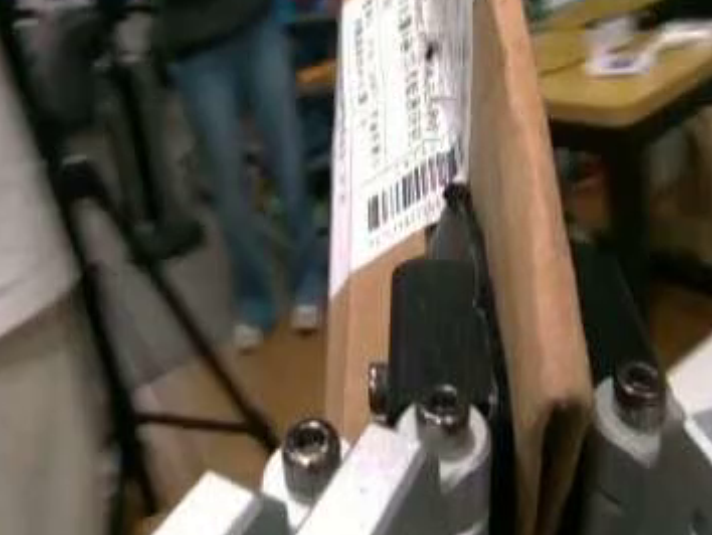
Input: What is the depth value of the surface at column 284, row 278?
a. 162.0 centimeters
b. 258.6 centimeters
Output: b.
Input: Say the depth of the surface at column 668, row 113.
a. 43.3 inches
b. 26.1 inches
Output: a.
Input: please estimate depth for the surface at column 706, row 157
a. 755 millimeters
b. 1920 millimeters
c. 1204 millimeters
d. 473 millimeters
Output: b.
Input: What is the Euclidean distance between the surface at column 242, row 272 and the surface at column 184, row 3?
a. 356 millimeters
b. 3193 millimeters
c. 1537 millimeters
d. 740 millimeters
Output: d.
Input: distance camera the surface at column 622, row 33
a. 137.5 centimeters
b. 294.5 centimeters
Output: a.
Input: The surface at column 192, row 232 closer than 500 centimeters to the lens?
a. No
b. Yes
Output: b.
